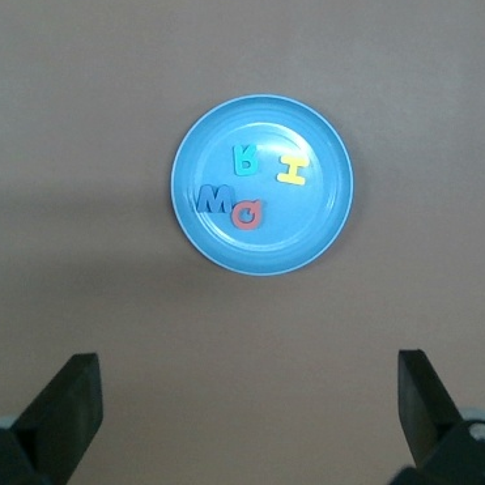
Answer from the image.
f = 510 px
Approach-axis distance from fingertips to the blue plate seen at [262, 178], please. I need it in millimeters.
around 409 mm
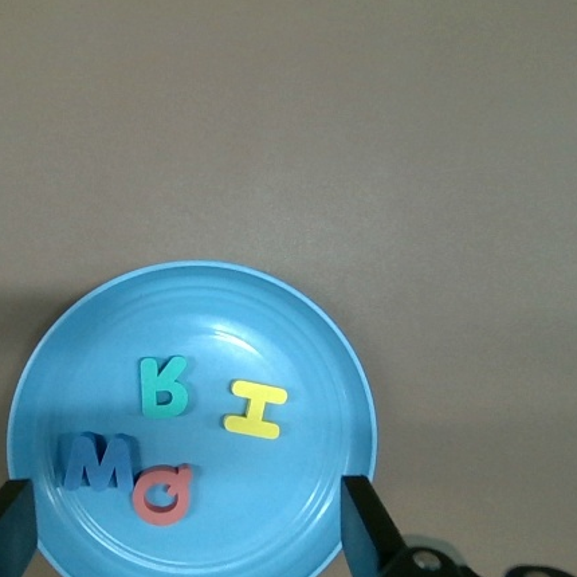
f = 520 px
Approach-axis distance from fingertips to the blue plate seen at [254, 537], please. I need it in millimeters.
around 122 mm
